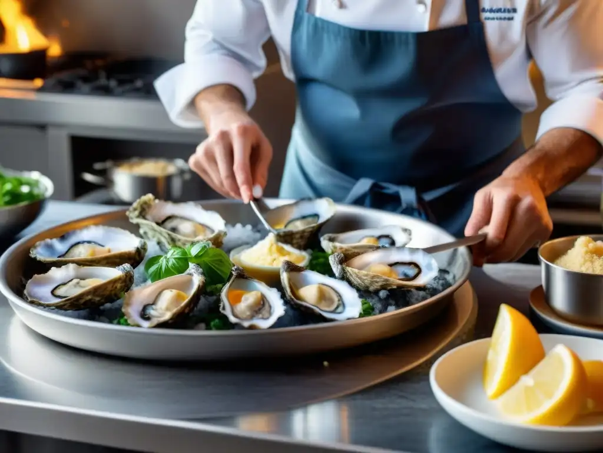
* **the green herb garnish at (x=167, y=265) distance from the oyster at (x=91, y=248) (inches):** 5
* **the oyster at (x=91, y=248) distance from viewpoint (inches):** 48
* **estimated depth of the green herb garnish at (x=167, y=265) (inches):** 44
* **Euclidean the cooking pot at (x=141, y=180)–the surface at (x=562, y=304) (inches):** 45
* **the cooking pot at (x=141, y=180) camera range (inches):** 81
